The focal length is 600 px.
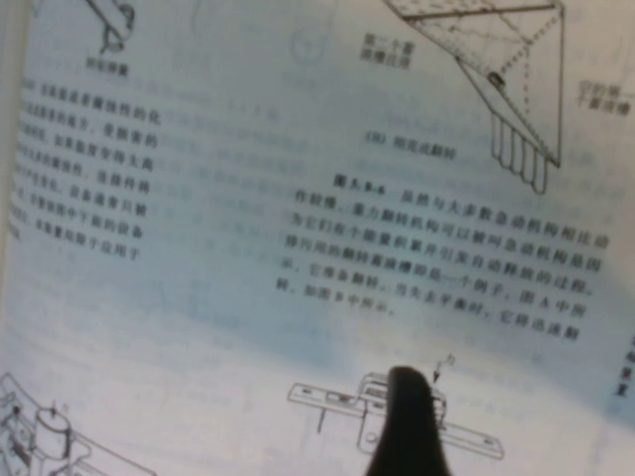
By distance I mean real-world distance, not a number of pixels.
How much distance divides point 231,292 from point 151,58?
5.5cm

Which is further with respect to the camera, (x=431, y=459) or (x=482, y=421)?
(x=482, y=421)

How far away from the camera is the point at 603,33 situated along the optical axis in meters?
0.12

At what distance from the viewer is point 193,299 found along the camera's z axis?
142 mm

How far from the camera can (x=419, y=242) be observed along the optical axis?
0.436 feet

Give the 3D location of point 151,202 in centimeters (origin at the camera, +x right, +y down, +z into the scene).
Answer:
(-3.8, -1.1, 13.9)

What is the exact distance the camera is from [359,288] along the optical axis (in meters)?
0.14

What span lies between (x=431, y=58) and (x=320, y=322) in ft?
0.21

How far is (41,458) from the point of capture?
15.7cm

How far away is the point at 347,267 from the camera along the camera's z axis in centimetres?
13.6

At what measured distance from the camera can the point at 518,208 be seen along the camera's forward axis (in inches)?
5.02

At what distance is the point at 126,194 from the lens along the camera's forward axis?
0.14 metres

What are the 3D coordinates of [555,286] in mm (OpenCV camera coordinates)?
(51, 7, 128)

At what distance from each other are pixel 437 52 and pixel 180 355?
9.0 cm

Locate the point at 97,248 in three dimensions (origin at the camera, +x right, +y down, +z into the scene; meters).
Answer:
(-0.052, -0.001, 0.143)

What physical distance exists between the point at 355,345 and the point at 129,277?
56mm

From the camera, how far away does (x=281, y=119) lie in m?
0.13

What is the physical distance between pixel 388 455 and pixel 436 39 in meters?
0.08

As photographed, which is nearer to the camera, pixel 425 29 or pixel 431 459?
pixel 431 459

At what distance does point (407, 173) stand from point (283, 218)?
0.096 feet
